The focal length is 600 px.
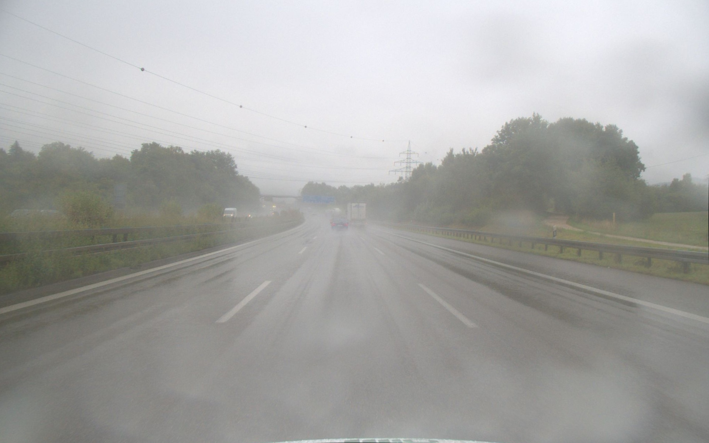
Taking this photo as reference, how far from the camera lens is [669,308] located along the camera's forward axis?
1066 centimetres

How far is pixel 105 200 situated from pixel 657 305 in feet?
59.7

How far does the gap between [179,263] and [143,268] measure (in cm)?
144

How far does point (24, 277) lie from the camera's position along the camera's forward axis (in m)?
12.0

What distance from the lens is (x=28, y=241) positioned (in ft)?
41.7

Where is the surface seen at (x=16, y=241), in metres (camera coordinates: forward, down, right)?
(12.56, 0.47, -7.24)

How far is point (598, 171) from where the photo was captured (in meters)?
68.6

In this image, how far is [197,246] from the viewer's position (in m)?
26.4

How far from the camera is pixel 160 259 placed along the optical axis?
20.8 metres

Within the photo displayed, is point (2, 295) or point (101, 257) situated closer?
point (2, 295)

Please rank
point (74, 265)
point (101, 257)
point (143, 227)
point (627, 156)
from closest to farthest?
point (74, 265) < point (101, 257) < point (143, 227) < point (627, 156)

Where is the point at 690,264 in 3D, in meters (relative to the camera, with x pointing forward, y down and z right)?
(17.24, 1.28, 9.55)

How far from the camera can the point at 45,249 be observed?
1311cm

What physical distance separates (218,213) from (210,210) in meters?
0.71

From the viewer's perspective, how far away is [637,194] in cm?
6656

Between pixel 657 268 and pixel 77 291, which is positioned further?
pixel 657 268

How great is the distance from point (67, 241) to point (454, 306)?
979 cm

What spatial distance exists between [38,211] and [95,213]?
357 centimetres

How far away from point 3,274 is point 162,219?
1491cm

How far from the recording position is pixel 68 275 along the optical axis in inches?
552

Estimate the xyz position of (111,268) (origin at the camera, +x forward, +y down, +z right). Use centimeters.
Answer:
(1654, 134, -689)

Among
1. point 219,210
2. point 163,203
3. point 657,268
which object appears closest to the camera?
point 657,268

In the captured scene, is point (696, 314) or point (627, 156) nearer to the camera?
point (696, 314)
